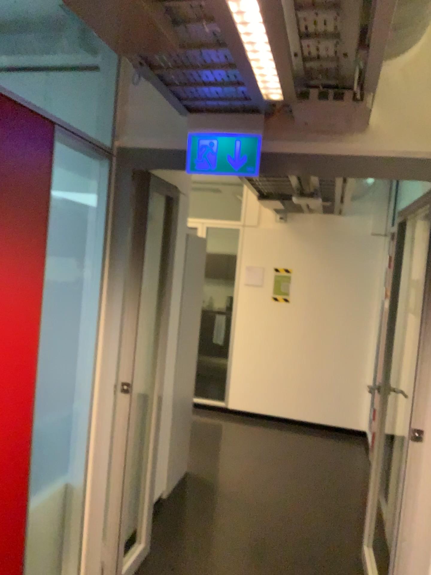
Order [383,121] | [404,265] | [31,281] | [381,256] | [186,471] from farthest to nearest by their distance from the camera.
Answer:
1. [381,256]
2. [186,471]
3. [404,265]
4. [383,121]
5. [31,281]

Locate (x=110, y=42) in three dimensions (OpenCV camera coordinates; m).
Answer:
(-0.27, -0.62, 1.26)

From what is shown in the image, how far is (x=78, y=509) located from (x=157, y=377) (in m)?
0.76

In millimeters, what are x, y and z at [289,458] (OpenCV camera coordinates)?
(672, 1588, 4332)

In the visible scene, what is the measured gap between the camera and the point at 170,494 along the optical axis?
344 centimetres

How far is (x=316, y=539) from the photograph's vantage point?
3027 millimetres

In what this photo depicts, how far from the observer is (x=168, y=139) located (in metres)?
2.13

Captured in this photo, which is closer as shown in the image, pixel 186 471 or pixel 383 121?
pixel 383 121

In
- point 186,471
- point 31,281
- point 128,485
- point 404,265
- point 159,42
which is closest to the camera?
point 159,42

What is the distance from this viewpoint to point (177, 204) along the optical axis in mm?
3113

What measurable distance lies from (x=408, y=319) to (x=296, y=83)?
64.2 inches

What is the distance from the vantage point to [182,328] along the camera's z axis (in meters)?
3.56

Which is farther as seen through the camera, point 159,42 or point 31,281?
point 31,281

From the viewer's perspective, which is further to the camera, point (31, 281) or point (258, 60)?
point (31, 281)

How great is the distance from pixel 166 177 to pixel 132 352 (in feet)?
3.53

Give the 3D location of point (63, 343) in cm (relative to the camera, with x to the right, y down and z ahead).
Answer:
(-68, 28, 216)

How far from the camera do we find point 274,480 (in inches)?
151

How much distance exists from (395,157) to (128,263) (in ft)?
4.20

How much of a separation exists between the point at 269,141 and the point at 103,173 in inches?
29.9

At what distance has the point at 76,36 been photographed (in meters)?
2.29

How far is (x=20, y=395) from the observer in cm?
165

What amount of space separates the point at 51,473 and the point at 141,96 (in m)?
1.71

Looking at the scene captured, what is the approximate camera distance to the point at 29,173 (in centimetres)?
160
